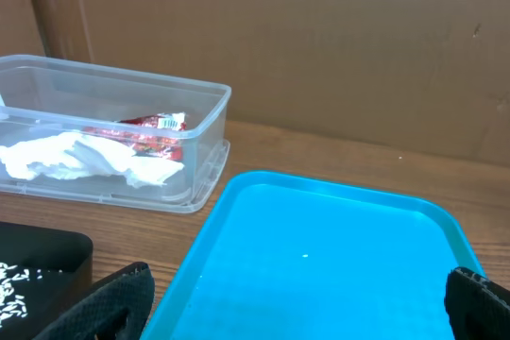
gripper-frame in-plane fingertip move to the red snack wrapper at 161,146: 14.7 centimetres to the left and 4.6 centimetres down
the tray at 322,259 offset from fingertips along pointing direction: 18.1 centimetres
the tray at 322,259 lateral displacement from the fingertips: 2.2 centimetres to the right
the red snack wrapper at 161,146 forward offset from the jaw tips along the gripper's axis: 22.8 centimetres
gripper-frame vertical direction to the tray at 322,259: down
